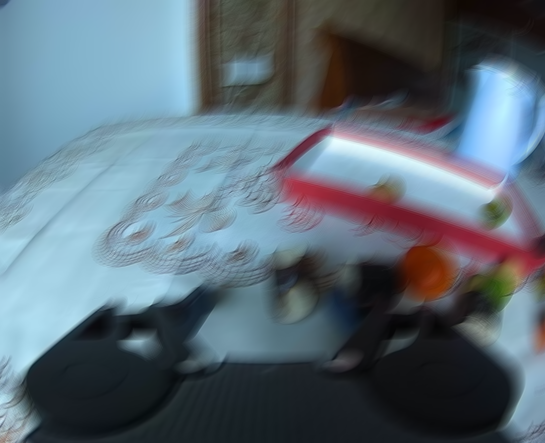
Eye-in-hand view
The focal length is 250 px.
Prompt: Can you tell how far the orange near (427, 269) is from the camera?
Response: The camera is 15.2 centimetres from the orange near (427, 269).

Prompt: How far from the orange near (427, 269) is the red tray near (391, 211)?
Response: Around 7.6 centimetres, point to point.

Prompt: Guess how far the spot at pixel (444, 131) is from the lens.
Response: It's about 124.0 centimetres away.

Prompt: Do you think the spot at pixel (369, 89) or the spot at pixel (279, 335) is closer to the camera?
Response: The spot at pixel (279, 335) is closer.

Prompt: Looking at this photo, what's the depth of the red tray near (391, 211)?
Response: Maybe 21.4 centimetres.

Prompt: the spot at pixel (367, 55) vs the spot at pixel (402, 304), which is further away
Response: The more distant is the spot at pixel (367, 55).

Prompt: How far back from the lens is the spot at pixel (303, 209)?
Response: Its depth is about 24.9 centimetres.

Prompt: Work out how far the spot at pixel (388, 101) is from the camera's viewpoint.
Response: The spot at pixel (388, 101) sits about 129.4 centimetres away.

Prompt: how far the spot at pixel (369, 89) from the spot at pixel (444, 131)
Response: Somewhere around 56.8 centimetres.

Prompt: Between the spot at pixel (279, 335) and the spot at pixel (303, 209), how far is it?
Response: 13.6 centimetres

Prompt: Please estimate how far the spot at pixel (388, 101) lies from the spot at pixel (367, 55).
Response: Close to 31.4 centimetres.

